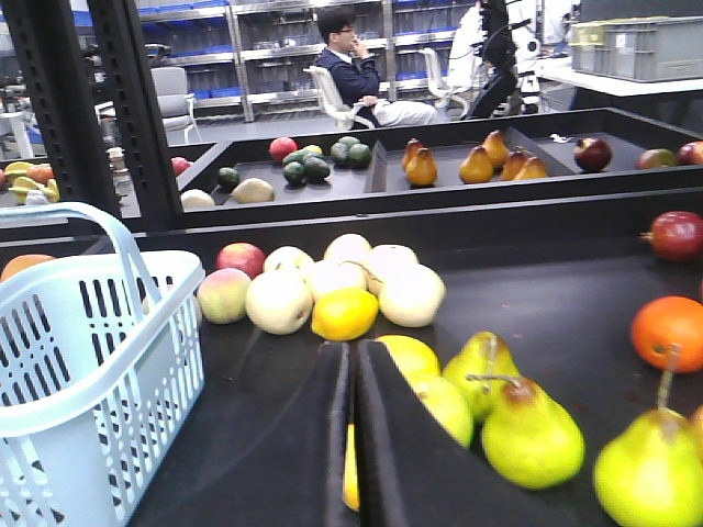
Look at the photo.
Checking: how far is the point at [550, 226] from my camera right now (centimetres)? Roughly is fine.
90 centimetres
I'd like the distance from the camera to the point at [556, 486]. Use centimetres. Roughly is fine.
44 centimetres
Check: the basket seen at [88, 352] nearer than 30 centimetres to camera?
No
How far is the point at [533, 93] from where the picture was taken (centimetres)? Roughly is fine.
228 centimetres
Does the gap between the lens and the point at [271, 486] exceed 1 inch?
Yes
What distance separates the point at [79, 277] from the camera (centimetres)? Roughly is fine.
60 centimetres
